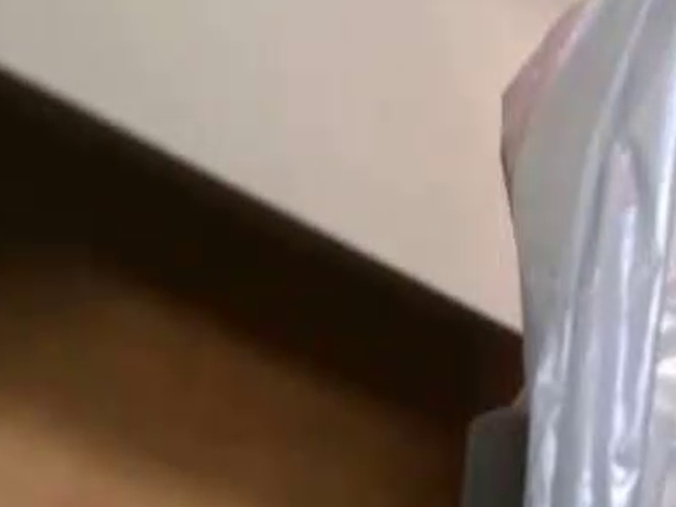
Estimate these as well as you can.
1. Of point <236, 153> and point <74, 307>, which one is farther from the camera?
point <74, 307>
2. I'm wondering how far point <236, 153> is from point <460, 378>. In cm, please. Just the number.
36
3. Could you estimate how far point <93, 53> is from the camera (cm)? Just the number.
32
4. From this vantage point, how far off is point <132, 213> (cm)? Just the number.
65
